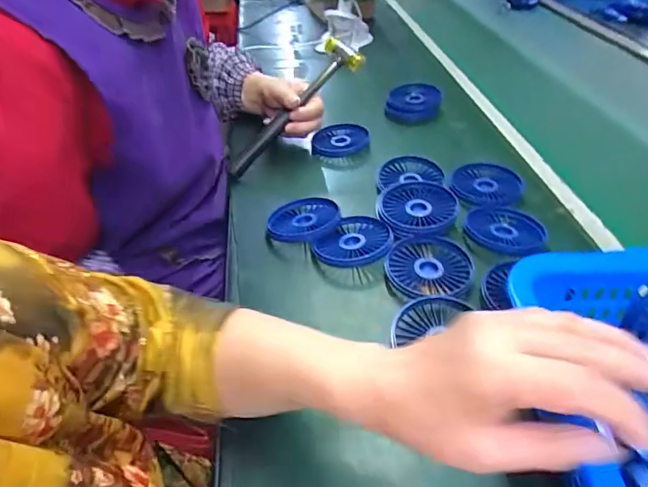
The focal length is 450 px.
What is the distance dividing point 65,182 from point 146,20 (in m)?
0.189

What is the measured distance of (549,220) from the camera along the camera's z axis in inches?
21.55

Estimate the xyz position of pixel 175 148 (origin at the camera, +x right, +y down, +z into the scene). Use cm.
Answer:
(-17.7, -11.3, 53.1)

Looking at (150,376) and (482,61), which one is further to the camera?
(482,61)

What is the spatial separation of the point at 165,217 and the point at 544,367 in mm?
503

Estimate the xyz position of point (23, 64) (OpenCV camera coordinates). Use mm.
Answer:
(-242, -144, 360)

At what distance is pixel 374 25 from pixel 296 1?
0.237 m

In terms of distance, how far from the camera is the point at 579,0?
4.590 ft

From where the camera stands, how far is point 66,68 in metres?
0.381

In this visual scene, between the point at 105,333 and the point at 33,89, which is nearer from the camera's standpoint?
the point at 105,333

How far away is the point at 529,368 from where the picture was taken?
0.197m

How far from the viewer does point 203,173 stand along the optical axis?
1.981 feet

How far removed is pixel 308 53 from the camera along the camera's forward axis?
0.940m

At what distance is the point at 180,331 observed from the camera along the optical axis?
0.307m

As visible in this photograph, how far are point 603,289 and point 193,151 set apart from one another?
1.526ft

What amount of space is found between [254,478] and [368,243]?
25.8 centimetres

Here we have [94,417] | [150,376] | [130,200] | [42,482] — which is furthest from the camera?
[130,200]

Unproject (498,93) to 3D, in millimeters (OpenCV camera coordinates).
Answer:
(539, -465, 1381)

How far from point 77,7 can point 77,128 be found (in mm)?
103

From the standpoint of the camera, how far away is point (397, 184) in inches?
21.55

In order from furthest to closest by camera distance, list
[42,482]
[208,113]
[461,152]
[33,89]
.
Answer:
[461,152]
[208,113]
[33,89]
[42,482]

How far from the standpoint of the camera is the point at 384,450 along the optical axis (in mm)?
334

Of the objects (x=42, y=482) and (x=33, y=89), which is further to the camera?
(x=33, y=89)
